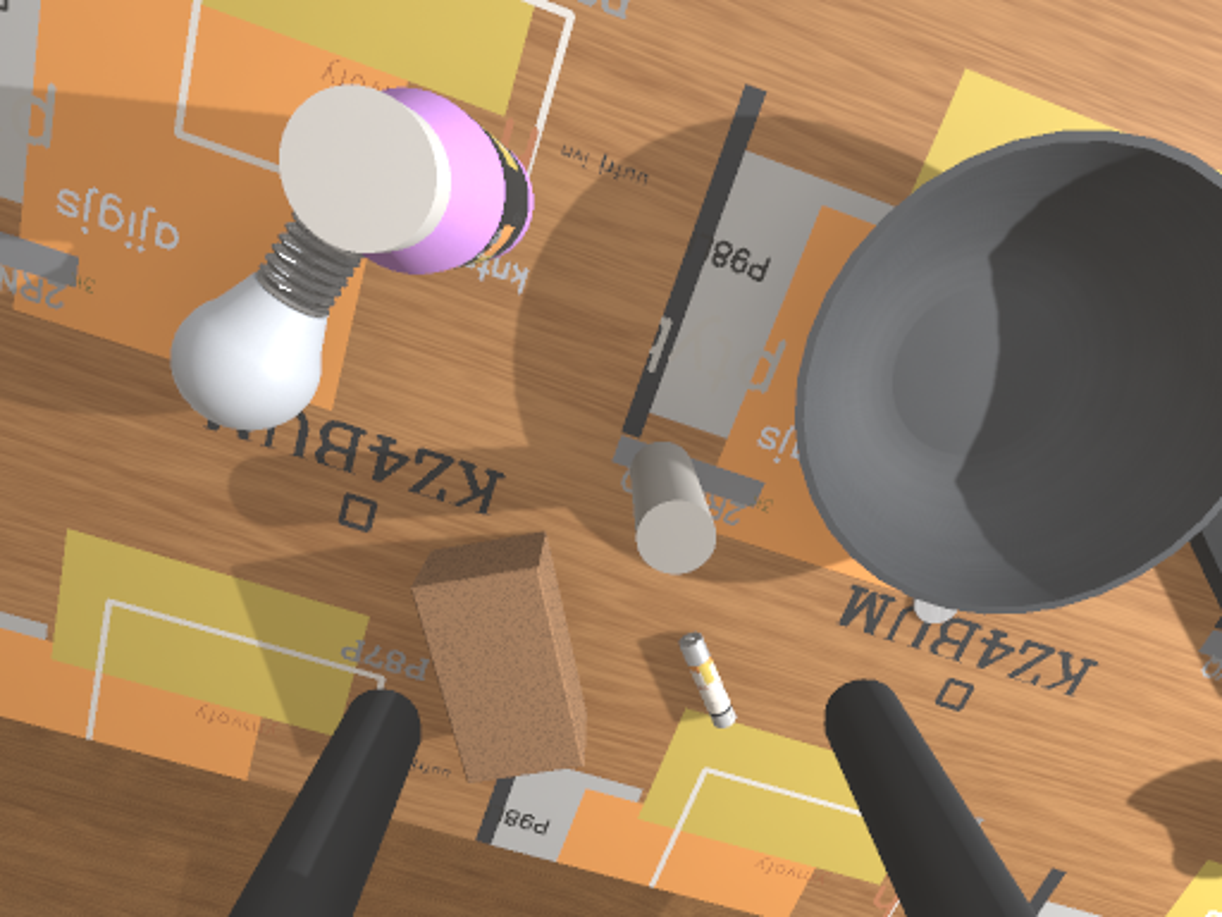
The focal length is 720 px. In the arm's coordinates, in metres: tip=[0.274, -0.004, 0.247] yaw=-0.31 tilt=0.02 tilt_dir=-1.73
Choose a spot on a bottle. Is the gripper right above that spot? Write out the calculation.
Bottle: at (402, 180)
Where the gripper would land: (614, 466)
Offset right in the picture ≈ -0.039 m
Offset up in the picture ≈ 0.099 m
Picture right, in the arm's axes = (cos(yaw), sin(yaw)) = (cos(-0.31), sin(-0.31)) = (0.952, -0.305)
Picture up, in the arm's axes = (-sin(yaw), cos(yaw)) = (0.305, 0.952)
Move = offset right × picture right + offset up × picture up = -0.039 × (0.952, -0.305) + 0.099 × (0.305, 0.952) = (-0.007, 0.106) m
Goal = tip + move = (0.274, -0.004) + (-0.007, 0.106) = (0.267, 0.102) m
Length of the move = √((-0.007)² + 0.106²) = 0.106 m
Lined up (within 0.02 m)? 0.106 ≥ 0.02, so no
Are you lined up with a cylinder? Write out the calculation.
Cylinder: at (669, 509)
Where the gripper would land: (614, 466)
Offset right in the picture ≈ 0.017 m
Offset up in the picture ≈ 0.006 m (measured parallel to the ground, though from here the point appears below the landing spot)
Picture right, in the arm's axes = (cos(yaw), sin(yaw)) = (cos(-0.31), sin(-0.31)) = (0.952, -0.305)
Picture up, in the arm's axes = (-sin(yaw), cos(yaw)) = (0.305, 0.952)
Move = offset right × picture right + offset up × picture up = 0.017 × (0.952, -0.305) + 0.006 × (0.305, 0.952) = (0.018, 0.001) m
Goal = tip + move = (0.274, -0.004) + (0.018, 0.001) = (0.292, -0.003) m
Length of the move = √(0.018² + 0.001²) = 0.018 m
Lined up (within 0.02 m)? 0.018 < 0.02, so yes
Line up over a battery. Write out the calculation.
Battery: at (707, 679)
Where the gripper would land: (614, 466)
Offset right in the picture ≈ 0.037 m
Offset up in the picture ≈ -0.093 m
Picture right, in the arm's axes = (cos(yaw), sin(yaw)) = (cos(-0.31), sin(-0.31)) = (0.952, -0.305)
Picture up, in the arm's axes = (-sin(yaw), cos(yaw)) = (0.305, 0.952)
Move = offset right × picture right + offset up × picture up = 0.037 × (0.952, -0.305) + (-0.093) × (0.305, 0.952) = (0.007, -0.100) m
Goal = tip + move = (0.274, -0.004) + (0.007, -0.100) = (0.281, -0.104) m
Length of the move = √(0.007² + (-0.100)²) = 0.100 m
Lined up before the move (within 0.02 m)? 0.100 ≥ 0.02, so no
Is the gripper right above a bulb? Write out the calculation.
Bulb: at (263, 335)
Where the gripper would land: (614, 466)
Offset right in the picture ≈ -0.112 m
Offset up in the picture ≈ 0.060 m
Picture right, in the arm's axes = (cos(yaw), sin(yaw)) = (cos(-0.31), sin(-0.31)) = (0.952, -0.305)
Picture up, in the arm's axes = (-sin(yaw), cos(yaw)) = (0.305, 0.952)
Move = offset right × picture right + offset up × picture up = -0.112 × (0.952, -0.305) + 0.060 × (0.305, 0.952) = (-0.088, 0.091) m
Goal = tip + move = (0.274, -0.004) + (-0.088, 0.091) = (0.186, 0.087) m
Length of the move = √((-0.088)² + 0.091²) = 0.127 m
Lined up (within 0.02 m)? 0.127 ≥ 0.02, so no
